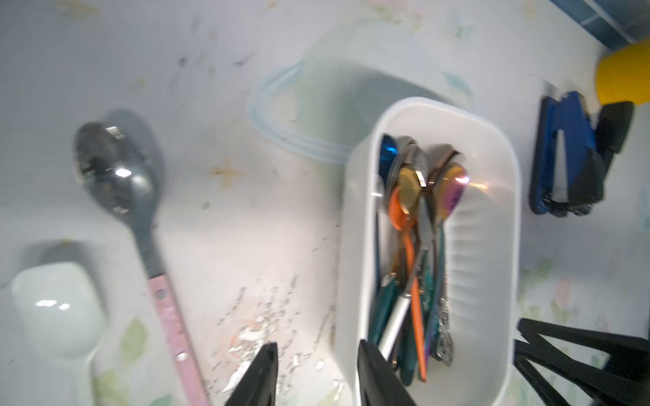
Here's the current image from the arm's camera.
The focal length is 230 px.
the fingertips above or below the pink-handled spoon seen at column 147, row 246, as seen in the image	below
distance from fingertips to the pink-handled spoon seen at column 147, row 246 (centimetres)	15
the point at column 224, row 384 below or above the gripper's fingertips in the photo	below
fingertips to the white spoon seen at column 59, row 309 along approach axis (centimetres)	4
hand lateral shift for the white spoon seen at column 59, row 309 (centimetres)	left by 16
